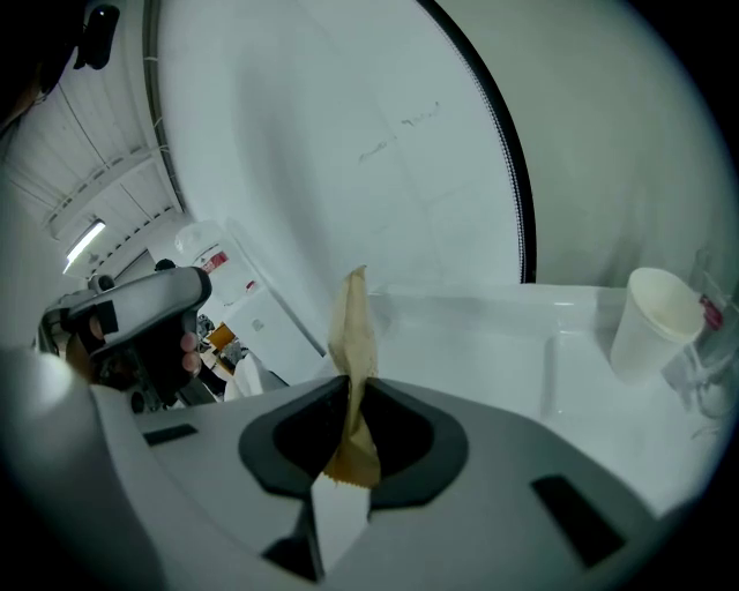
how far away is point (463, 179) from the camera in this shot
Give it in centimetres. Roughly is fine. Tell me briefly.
Approximately 14 cm.
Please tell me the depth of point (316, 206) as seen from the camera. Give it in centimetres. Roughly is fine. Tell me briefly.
28 cm.
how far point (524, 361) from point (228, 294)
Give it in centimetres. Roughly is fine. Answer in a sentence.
That's roughly 106 cm.
